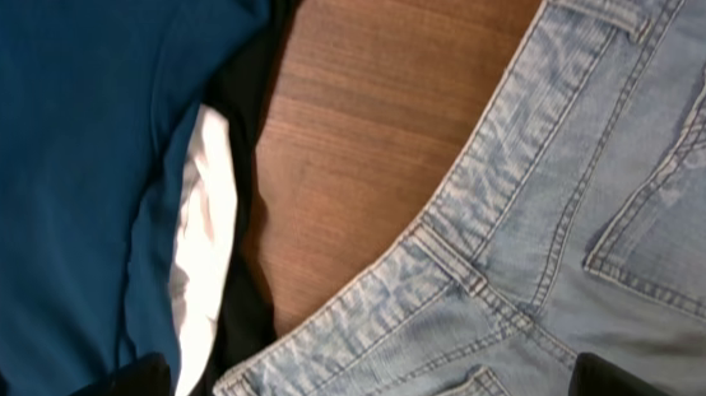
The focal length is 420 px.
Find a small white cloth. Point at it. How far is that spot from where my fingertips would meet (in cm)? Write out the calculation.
Where the fingertips would meet: pixel (370, 374), depth ~ 9.5 cm
Small white cloth: pixel (204, 234), depth ~ 23.8 cm
Forward = object depth - fingertip depth = 23.8 - 9.5 = 14.3 cm
Right of the fingertips ~ -9.7 cm
Down from the fingertips ~ -3.0 cm
Total distance = sqrt(forward**2 + right**2 + down**2) = sqrt(14.3**2 + (-9.7)**2 + (-3.0)**2) = 17.5 cm
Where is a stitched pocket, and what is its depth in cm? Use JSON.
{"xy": [688, 245], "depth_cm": 24.4}
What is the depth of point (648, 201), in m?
0.241
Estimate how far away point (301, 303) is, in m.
0.266
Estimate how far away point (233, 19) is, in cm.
21.8
